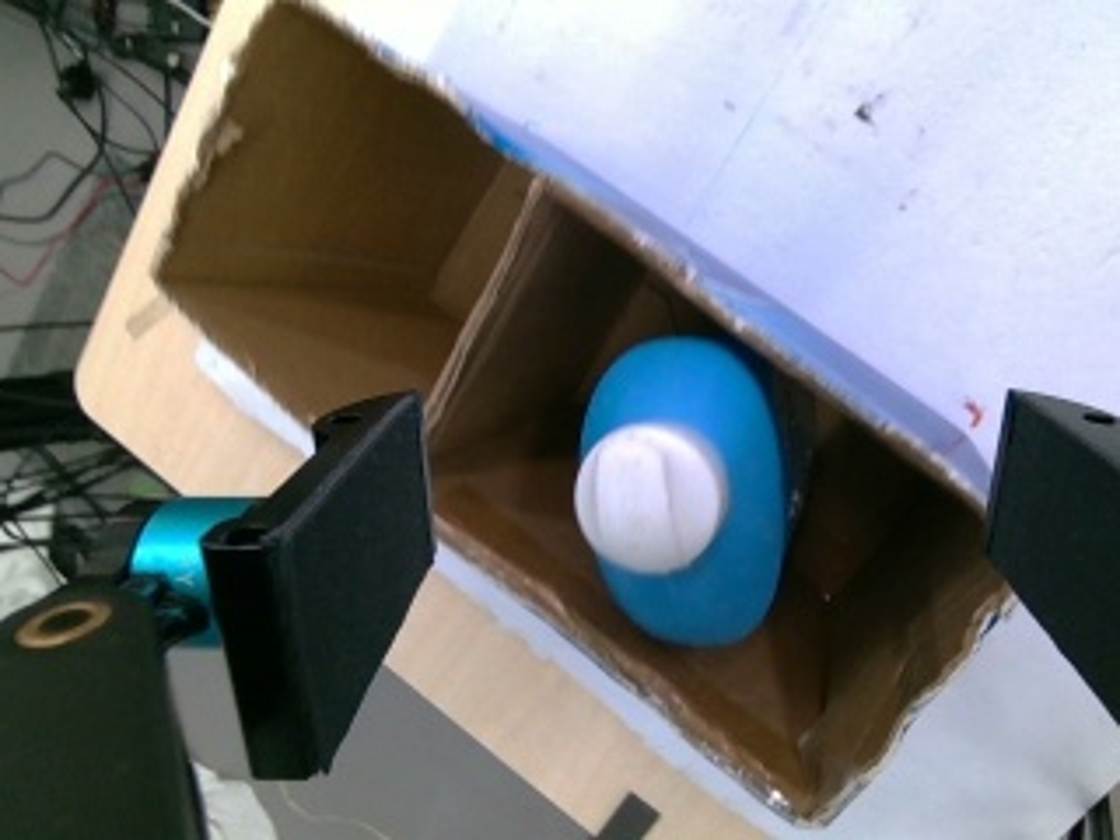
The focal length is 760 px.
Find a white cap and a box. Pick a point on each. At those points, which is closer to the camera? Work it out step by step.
White cap: pixel (652, 481), depth ≈ 15.7 cm
Box: pixel (400, 253), depth ≈ 34.4 cm
Comparison: 15.7 < 34.4
Answer: white cap
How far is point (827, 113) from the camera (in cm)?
32.6
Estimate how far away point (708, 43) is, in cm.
33.5
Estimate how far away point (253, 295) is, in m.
0.264
